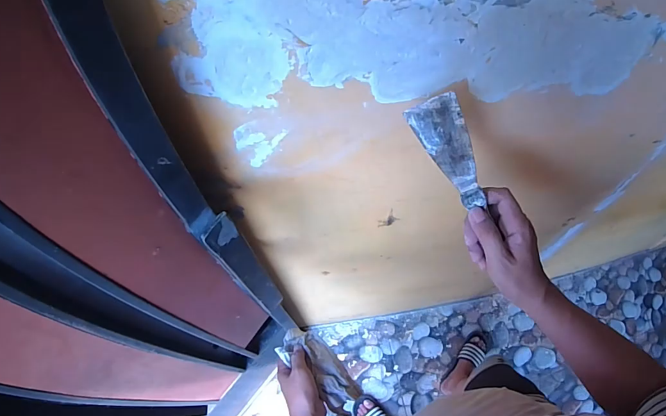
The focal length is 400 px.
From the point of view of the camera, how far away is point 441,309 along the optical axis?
1465 millimetres

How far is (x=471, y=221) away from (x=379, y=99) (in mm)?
153

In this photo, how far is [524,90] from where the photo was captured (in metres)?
0.38

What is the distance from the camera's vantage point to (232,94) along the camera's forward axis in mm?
347

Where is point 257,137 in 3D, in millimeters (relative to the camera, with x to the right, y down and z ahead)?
(-82, -73, 412)

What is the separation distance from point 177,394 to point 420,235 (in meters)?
0.57

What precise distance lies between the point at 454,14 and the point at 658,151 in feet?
1.81

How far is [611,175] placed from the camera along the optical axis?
602mm

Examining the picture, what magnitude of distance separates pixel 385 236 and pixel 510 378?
464 millimetres

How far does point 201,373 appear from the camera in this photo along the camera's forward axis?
704 millimetres

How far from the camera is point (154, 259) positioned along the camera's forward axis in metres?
0.39

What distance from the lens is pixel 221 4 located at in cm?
25.7

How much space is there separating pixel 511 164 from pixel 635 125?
21.0cm

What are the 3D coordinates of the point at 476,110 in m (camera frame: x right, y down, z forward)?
(0.158, -0.108, 0.408)

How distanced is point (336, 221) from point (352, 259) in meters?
0.20

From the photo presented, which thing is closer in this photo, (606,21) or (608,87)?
(606,21)

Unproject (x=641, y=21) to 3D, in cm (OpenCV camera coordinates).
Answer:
(30.5, -19.0, 27.4)

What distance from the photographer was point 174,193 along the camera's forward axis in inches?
14.11

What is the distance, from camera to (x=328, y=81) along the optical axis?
348 millimetres
